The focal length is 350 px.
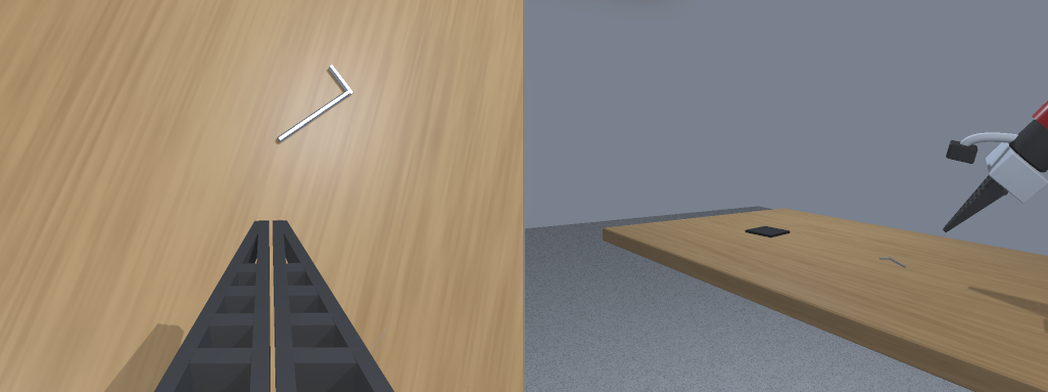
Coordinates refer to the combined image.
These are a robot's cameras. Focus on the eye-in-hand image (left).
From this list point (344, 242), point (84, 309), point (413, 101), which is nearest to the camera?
point (84, 309)

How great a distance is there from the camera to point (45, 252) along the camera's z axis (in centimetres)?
17.8

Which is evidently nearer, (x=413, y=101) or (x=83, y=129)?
(x=83, y=129)

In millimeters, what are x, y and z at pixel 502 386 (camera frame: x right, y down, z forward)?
(141, 111, 207)

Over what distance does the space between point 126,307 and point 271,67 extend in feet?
0.523

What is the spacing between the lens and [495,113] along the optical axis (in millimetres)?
241

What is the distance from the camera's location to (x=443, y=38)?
0.804ft

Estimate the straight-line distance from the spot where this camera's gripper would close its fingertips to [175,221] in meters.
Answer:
0.088

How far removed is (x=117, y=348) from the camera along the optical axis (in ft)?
0.575

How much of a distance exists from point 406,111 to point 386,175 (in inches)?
1.83

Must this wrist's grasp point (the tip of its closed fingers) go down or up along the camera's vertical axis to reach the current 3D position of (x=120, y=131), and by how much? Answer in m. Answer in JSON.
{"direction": "up", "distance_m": 0.046}

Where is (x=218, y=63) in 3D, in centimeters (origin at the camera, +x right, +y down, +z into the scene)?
(-2.6, -8.0, 21.3)

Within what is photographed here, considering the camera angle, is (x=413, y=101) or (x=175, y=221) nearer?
(x=175, y=221)

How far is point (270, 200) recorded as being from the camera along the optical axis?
203 millimetres

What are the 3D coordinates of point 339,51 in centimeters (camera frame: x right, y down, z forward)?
(5.0, -9.3, 22.8)

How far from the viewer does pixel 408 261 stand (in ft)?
0.691

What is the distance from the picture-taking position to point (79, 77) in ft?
0.644

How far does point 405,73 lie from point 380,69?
0.018m

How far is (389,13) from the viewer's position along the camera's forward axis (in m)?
0.241

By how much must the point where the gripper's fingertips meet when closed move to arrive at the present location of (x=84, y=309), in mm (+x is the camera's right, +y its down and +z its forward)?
(-91, 45, 57)

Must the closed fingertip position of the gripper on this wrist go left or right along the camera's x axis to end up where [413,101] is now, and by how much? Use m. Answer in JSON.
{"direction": "right", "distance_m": 0.096}

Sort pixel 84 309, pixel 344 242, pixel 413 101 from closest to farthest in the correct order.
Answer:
1. pixel 84 309
2. pixel 344 242
3. pixel 413 101

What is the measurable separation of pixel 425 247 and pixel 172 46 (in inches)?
7.62

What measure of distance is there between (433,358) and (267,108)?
0.174 metres

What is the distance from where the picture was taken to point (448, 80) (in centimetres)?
24.0

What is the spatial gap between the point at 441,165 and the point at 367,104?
61mm
